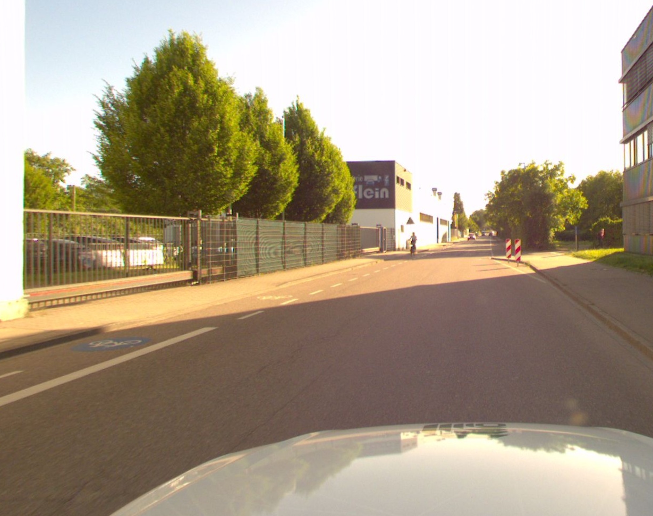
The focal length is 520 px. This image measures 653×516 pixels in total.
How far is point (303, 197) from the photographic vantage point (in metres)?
26.1

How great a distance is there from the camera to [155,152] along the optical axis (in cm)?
1671

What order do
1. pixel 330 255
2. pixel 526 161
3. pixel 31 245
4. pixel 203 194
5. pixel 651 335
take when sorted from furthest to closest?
1. pixel 526 161
2. pixel 330 255
3. pixel 203 194
4. pixel 31 245
5. pixel 651 335

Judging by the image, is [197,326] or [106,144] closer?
[197,326]

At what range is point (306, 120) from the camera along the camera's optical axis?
89.2 feet

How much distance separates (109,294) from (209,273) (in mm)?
3961

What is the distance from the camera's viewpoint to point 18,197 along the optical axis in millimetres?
11003

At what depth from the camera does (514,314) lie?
31.2ft

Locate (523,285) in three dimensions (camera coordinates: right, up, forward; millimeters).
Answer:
(5901, -846, 14645)

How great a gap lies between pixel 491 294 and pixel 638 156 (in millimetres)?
16451

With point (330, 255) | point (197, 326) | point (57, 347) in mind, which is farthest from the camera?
point (330, 255)

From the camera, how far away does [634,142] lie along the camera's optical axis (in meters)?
23.5

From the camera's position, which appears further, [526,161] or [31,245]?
[526,161]

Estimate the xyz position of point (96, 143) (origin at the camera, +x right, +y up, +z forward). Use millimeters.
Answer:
(-6620, 3453, 17651)

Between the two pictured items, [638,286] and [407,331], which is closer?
[407,331]

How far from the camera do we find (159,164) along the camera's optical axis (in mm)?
16657

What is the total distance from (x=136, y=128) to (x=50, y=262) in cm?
565

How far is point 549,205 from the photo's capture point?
4221 cm

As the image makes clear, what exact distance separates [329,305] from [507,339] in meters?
5.44

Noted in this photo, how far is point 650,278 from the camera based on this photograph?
44.9 ft

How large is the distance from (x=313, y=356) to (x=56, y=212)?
786 cm

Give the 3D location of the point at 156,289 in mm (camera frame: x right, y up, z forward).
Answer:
(-4731, -889, 17117)

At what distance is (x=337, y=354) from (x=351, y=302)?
5.39m
